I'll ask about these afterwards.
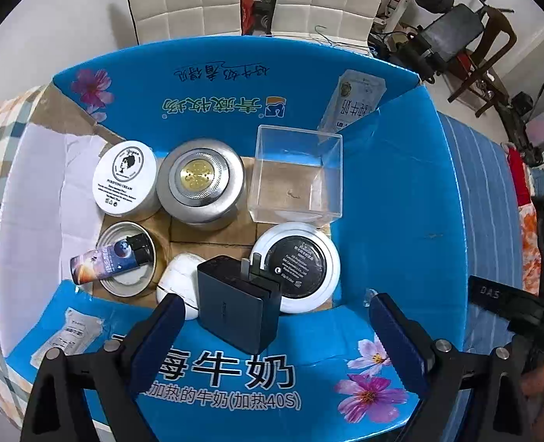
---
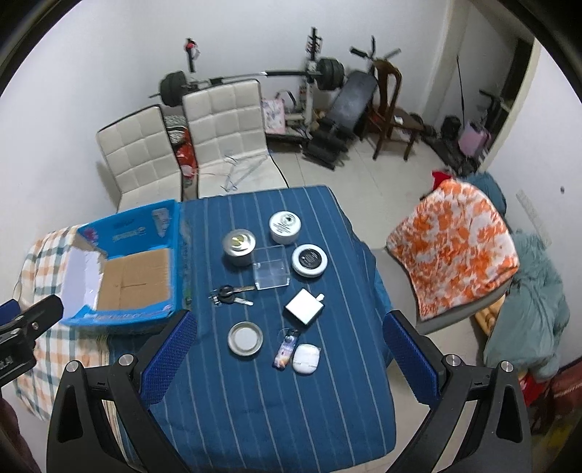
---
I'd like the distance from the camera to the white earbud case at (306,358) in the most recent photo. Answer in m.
0.368 meters
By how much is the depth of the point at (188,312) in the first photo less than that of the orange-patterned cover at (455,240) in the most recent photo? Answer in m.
0.383 meters
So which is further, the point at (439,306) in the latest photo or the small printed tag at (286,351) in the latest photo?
the point at (439,306) in the latest photo
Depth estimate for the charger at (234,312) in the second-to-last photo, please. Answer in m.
0.152 meters
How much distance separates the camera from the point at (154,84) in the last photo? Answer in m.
1.344 meters
